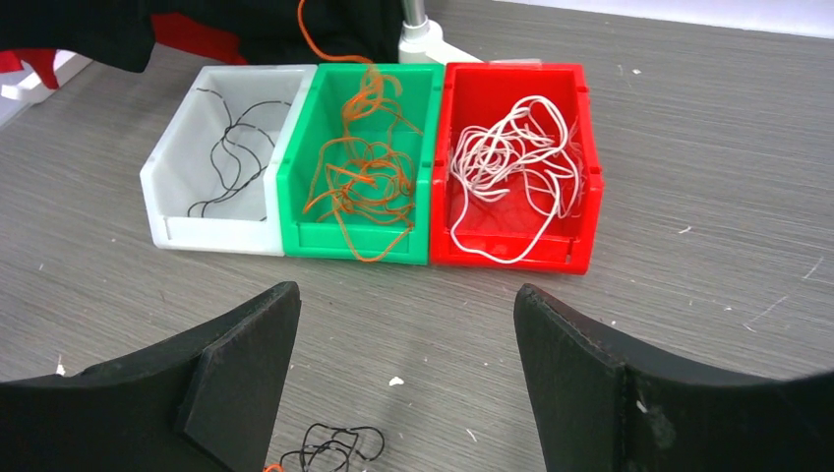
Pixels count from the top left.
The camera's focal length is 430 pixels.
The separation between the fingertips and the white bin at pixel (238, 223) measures 0.25 meters.
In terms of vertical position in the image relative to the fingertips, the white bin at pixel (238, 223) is further up.
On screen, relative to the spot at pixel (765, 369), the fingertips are higher.
